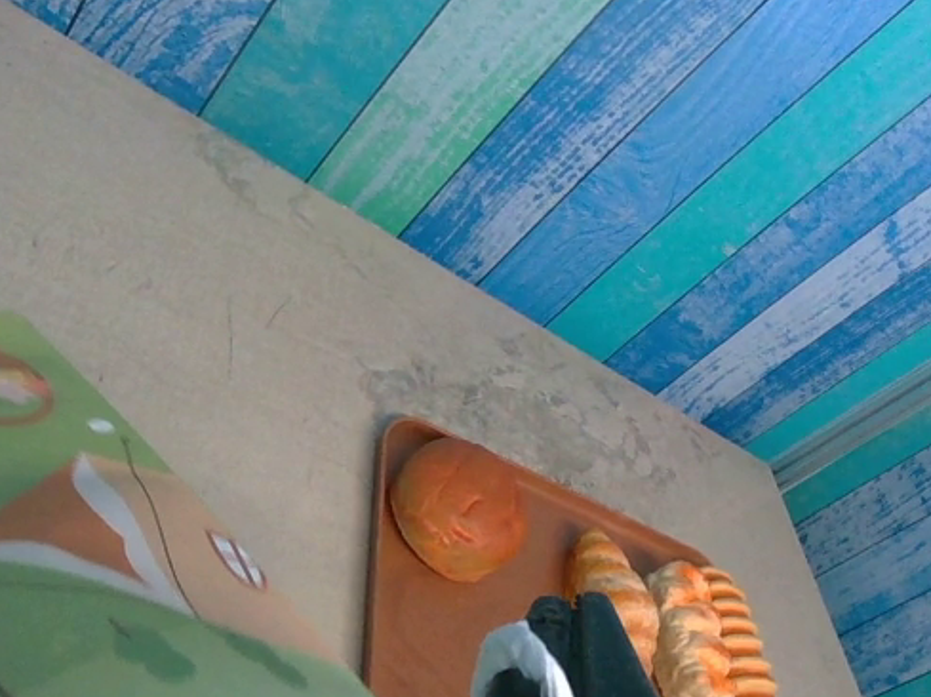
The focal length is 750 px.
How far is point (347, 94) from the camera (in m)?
0.587
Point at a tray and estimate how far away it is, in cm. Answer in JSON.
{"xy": [429, 621], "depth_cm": 43.3}
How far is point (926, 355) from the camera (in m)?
0.941
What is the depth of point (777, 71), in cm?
63.7
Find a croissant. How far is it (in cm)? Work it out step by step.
Position in the image: (602, 570)
Endpoints: (573, 551), (658, 636)
Size in the image = sqrt((658 - 573)^2 + (636 - 551)^2) = 120 px
True size ≈ 8.4 cm
Depth = focal length * true size / size in the image = 750 * 8.4 / 120 = 52.5 cm
